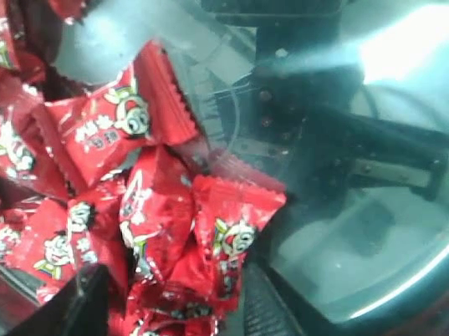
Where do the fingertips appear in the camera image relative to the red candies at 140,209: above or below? below
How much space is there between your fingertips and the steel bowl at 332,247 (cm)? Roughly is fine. 5 cm
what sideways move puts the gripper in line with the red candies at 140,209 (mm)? left by 10 mm
